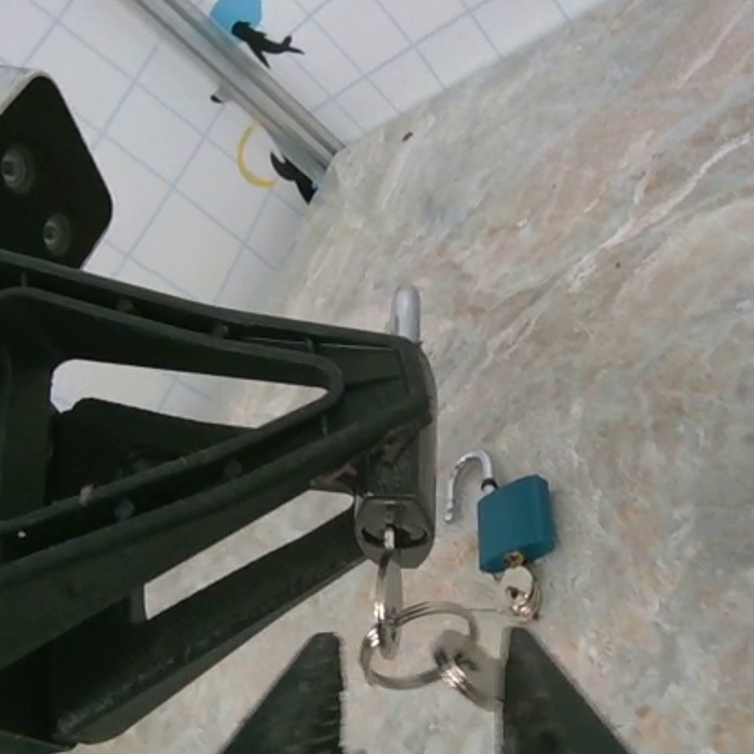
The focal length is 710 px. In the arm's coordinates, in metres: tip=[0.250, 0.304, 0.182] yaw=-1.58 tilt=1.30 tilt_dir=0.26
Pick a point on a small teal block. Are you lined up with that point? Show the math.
Small teal block: at (515, 516)
Where the gripper would land if lowered straight down: right of the image
Gap right in the image ≈ -0.087 m
Gap up in the image ≈ 0.139 m
Image right, in the arm's axes = (cos(yaw), sin(yaw)) = (cos(-1.58), sin(-1.58)) = (-0.009, -1.000)
Image up, in the arm's axes = (-sin(yaw), cos(yaw)) = (1.000, -0.009)
Move = gap right × image right + gap up × image up = -0.087 × (-0.009, -1.000) + 0.139 × (1.000, -0.009) = (0.140, 0.086) m
New position = tip + move = (0.250, 0.304) + (0.140, 0.086) = (0.390, 0.390) m
Length of the move = √(0.140² + 0.086²) = 0.164 m
Lined up (within 0.02 m)? 0.164 ≥ 0.02, so no
